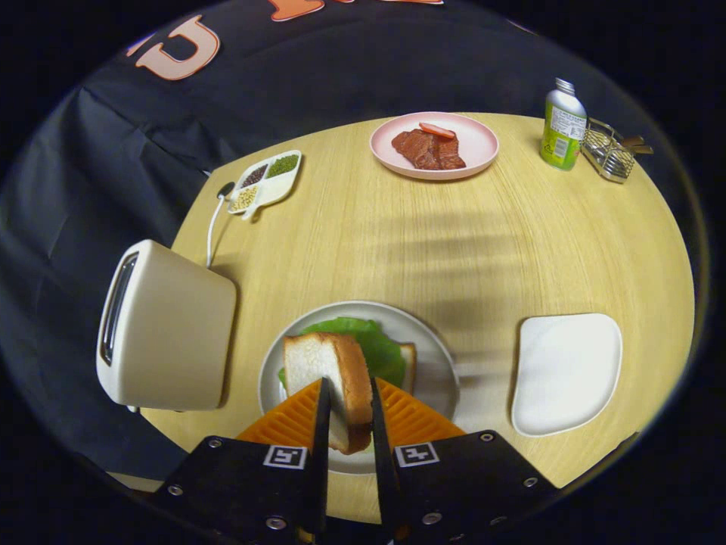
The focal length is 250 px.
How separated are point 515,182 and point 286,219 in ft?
1.135

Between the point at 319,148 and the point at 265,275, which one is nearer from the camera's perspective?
the point at 265,275

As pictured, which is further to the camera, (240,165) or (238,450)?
(240,165)

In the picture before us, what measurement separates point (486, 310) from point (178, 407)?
357mm

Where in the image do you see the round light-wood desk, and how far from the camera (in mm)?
(461, 250), 258 mm

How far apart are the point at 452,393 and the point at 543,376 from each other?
95 mm

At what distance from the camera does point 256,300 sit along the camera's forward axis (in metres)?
0.311

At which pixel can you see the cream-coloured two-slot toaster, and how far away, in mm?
[165,333], 190 mm

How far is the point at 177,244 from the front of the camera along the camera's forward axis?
18.70 inches

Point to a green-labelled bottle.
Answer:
(563, 129)

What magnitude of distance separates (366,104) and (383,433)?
2.267ft

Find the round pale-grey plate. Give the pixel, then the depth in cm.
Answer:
(438, 363), 19.6 cm

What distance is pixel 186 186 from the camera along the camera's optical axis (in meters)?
0.756

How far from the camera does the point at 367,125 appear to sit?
1.484ft

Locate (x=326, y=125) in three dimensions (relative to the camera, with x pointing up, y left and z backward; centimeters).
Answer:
(48.0, 9.5, -58.1)

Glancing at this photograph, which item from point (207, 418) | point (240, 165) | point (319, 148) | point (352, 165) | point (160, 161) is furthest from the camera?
point (160, 161)

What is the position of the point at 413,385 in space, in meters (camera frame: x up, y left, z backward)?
(-0.114, -0.046, -0.197)

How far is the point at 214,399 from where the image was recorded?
23.0 cm

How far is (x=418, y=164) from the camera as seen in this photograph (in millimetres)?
309

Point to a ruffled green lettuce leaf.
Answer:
(377, 344)

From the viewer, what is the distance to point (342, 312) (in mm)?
243

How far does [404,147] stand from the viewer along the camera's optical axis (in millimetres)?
342

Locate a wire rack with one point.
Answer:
(608,155)
